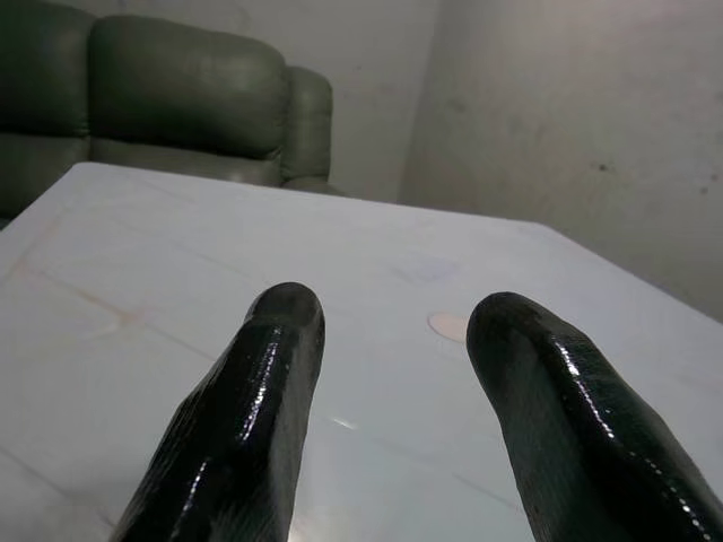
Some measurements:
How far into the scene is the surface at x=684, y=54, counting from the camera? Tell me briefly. Roughly 80.1 cm from the viewpoint.
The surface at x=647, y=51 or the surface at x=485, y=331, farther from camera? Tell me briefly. That would be the surface at x=647, y=51.
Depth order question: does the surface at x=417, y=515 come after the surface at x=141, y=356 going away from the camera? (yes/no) No.
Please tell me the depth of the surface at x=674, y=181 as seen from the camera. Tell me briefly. 80.2 cm from the camera.
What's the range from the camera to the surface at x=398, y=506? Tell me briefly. The camera is 22.8 cm from the surface at x=398, y=506.
